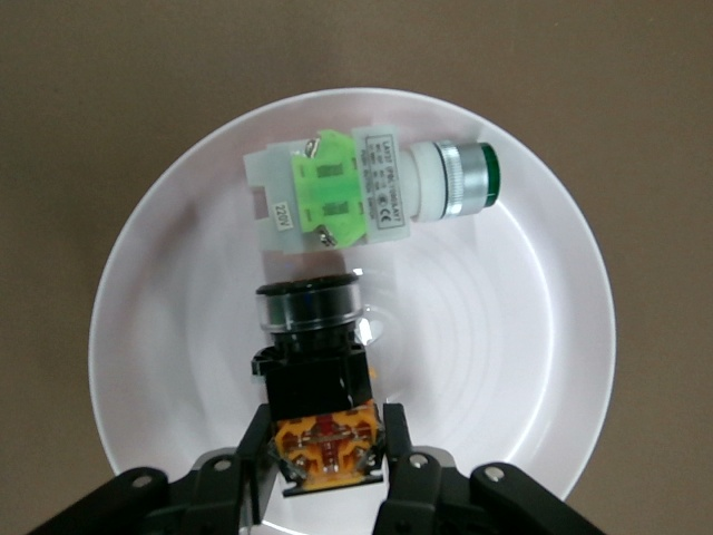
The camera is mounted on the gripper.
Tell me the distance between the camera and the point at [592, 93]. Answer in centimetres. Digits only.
17.3
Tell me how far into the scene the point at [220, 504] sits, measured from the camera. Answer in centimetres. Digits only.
9.3
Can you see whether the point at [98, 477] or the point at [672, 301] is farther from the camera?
point at [672, 301]
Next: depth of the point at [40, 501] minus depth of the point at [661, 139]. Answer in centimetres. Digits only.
-2.4
